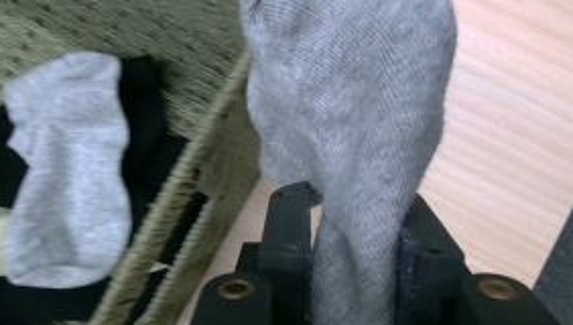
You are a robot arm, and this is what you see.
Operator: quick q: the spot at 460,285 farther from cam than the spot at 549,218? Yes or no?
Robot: no
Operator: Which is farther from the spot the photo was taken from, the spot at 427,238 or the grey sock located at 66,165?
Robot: grey sock located at 66,165
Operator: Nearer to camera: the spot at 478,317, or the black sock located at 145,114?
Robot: spot at 478,317
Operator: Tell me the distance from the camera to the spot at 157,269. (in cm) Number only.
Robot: 25.3
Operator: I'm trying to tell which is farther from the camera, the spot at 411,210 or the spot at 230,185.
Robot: spot at 230,185
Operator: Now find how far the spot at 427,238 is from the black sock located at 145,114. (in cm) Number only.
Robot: 22.4
